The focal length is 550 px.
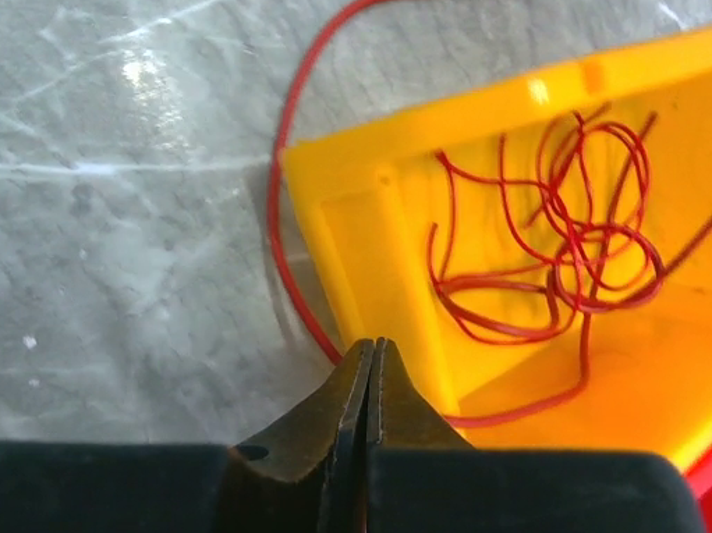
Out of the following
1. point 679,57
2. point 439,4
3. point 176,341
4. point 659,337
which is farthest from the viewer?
point 659,337

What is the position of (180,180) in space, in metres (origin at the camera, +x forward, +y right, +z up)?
(0.158, -0.049, 0.024)

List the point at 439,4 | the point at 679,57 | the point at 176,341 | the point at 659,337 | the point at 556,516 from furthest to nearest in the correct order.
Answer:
the point at 659,337
the point at 439,4
the point at 176,341
the point at 679,57
the point at 556,516

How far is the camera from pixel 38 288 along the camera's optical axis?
146 millimetres

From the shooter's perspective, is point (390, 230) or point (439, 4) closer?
point (390, 230)

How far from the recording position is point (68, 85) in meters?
0.14

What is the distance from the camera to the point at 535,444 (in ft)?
0.55

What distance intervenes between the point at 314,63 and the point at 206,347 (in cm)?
9.2

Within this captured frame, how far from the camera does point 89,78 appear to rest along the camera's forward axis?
5.72 inches

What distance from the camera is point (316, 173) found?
13.8 cm

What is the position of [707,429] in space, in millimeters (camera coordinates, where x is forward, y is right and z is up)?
(157, 107, -50)

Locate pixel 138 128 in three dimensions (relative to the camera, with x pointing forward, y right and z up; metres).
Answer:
(0.152, -0.058, 0.037)

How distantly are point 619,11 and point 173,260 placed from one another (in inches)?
8.00

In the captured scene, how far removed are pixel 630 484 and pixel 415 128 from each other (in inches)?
4.05

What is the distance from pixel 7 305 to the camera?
0.14 m

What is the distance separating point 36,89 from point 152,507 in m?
0.14

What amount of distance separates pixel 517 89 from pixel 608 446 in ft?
0.37

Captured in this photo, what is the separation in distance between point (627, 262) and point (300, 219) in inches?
6.54

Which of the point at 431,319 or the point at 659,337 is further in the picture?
the point at 659,337

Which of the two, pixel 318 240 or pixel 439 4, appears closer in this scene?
pixel 318 240

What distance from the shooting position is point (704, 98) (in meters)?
0.20

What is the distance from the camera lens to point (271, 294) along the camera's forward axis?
173mm

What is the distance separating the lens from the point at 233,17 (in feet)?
0.52
